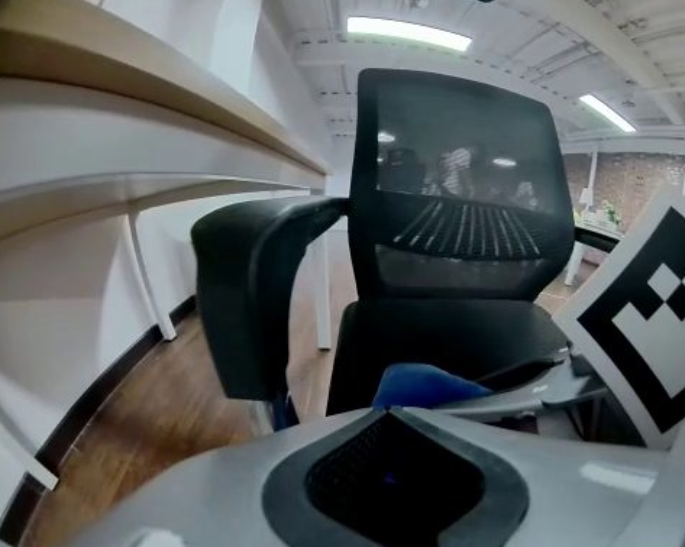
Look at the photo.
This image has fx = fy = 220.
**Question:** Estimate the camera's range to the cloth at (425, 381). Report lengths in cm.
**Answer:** Somewhere near 14.8 cm.

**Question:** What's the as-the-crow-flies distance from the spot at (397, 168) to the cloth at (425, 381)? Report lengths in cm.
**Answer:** Around 37.5 cm, point to point.

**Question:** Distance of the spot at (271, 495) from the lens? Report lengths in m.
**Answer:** Depth: 0.041 m.

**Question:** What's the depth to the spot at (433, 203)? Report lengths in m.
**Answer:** Somewhere near 0.390 m.

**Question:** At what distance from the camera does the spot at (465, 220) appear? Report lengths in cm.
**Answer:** It's about 39.2 cm away.

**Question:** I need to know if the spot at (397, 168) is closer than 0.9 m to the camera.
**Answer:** yes

